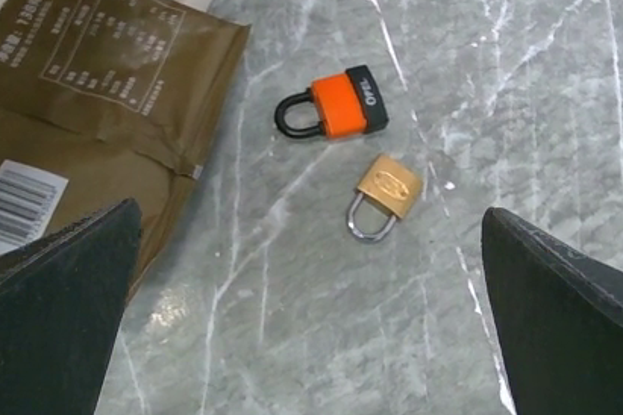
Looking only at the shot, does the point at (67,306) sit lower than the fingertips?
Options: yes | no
yes
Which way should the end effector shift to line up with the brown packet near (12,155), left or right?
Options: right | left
left
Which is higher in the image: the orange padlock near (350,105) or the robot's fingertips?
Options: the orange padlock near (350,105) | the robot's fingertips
the orange padlock near (350,105)
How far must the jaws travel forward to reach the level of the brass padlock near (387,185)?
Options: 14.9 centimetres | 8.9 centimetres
14.9 centimetres
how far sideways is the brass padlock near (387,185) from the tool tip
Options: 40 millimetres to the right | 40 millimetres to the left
40 millimetres to the right
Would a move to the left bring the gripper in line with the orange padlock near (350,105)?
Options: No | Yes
No
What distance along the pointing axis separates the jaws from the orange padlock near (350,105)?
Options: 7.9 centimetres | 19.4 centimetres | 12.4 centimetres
19.4 centimetres
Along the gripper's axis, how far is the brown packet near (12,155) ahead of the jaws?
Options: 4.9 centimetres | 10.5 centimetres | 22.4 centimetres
10.5 centimetres
